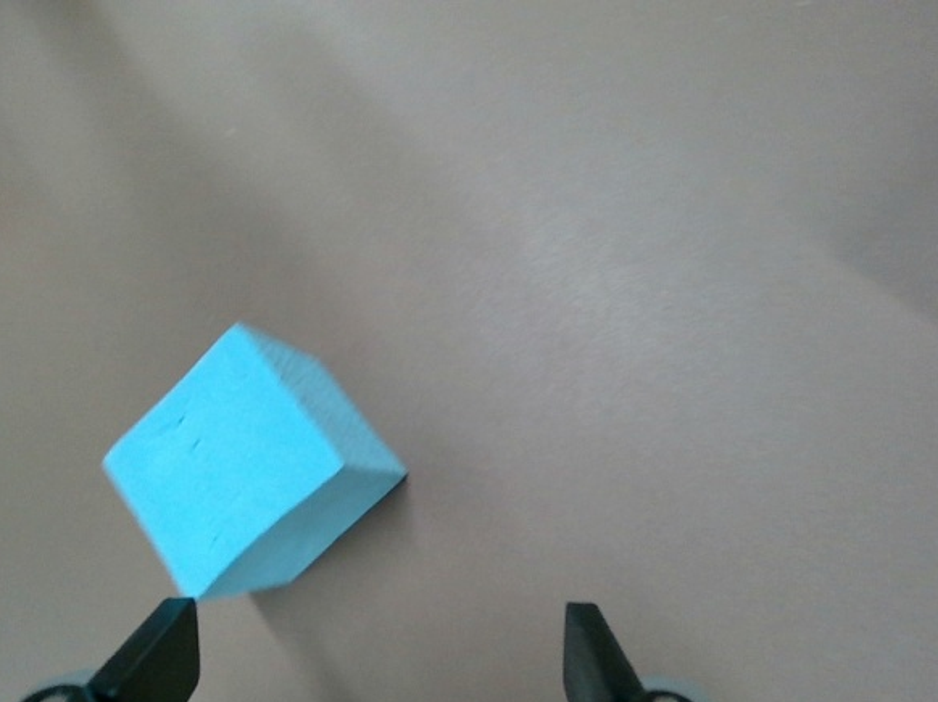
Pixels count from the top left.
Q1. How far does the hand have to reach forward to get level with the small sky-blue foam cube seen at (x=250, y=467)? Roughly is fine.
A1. 3 centimeters.

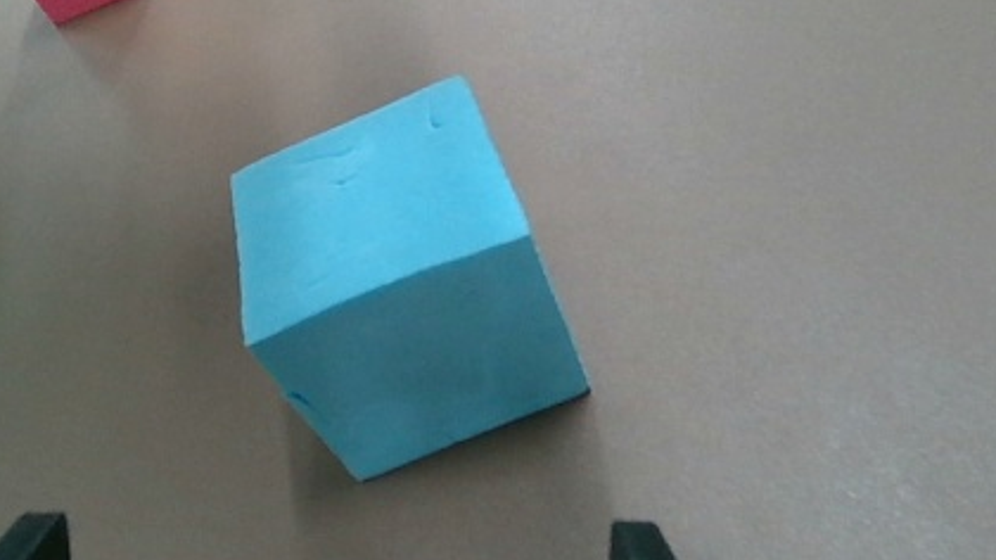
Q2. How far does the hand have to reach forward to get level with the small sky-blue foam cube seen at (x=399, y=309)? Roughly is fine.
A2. 3 centimeters.

